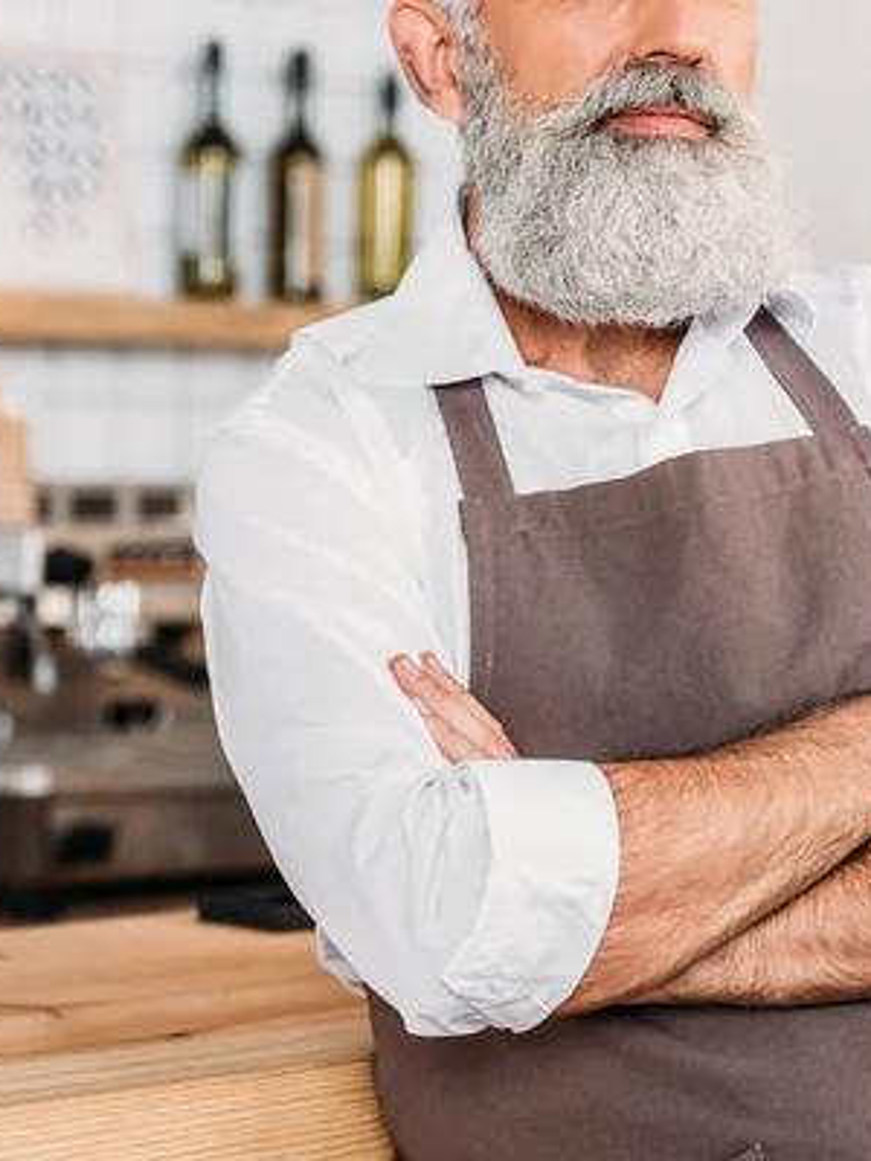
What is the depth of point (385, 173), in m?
4.30
